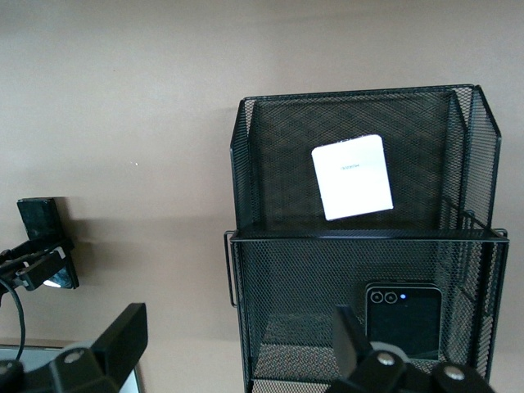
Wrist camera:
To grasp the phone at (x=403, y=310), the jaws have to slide right.
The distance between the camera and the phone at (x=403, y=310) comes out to 31.0 cm.
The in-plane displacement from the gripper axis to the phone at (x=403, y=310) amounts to 14.9 cm right and 6.8 cm down.
